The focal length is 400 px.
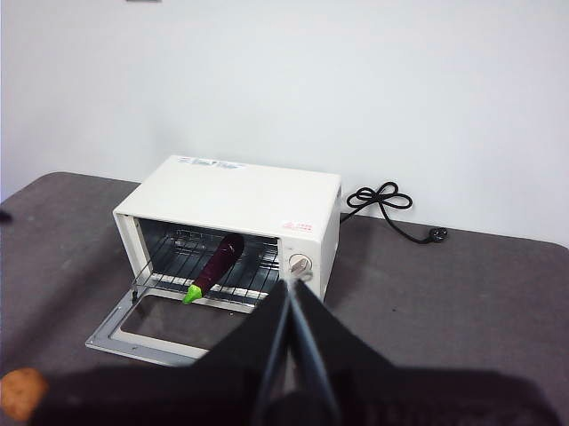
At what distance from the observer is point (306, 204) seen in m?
0.681

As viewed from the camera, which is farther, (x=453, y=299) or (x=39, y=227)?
(x=39, y=227)

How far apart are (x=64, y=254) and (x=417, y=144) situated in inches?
31.42

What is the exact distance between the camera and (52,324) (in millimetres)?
723

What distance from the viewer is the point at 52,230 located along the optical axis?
0.938 m

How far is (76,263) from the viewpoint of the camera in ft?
2.785

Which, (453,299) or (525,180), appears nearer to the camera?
(453,299)

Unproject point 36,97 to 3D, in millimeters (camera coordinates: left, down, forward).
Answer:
(660, -297, 1038)

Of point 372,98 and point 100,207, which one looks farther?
point 100,207

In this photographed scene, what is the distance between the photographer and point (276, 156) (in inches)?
37.97

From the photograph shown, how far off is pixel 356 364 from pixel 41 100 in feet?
3.964

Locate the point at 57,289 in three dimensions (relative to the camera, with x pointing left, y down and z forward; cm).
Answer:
(45.8, 15.3, 78.8)

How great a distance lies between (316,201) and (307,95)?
294mm

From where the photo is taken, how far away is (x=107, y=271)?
32.66 inches

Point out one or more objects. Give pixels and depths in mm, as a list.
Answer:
- potato [19,392]: 564 mm
- eggplant [218,261]: 695 mm

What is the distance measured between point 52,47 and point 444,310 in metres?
1.047

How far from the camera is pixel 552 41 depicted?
700 millimetres

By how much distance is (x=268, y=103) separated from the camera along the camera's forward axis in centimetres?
89.6
